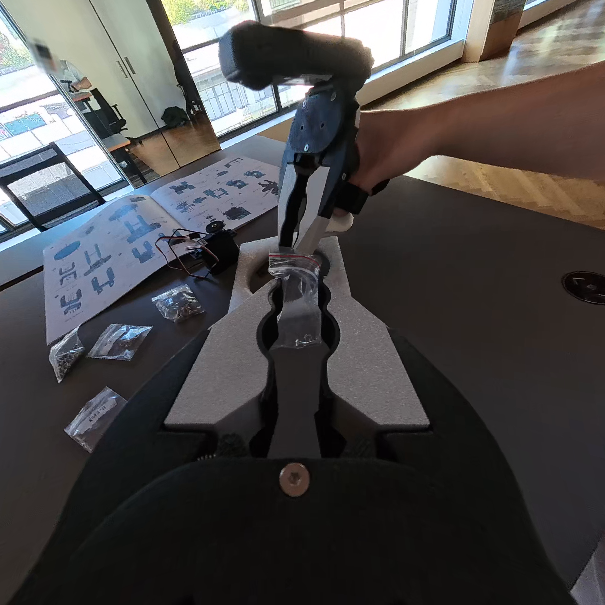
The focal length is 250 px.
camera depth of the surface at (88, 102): 78.8 in
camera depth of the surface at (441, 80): 159.5 in
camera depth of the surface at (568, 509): 4.9 in
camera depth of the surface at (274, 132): 128.4 in
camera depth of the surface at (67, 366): 9.9 in
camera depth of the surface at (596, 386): 6.1 in
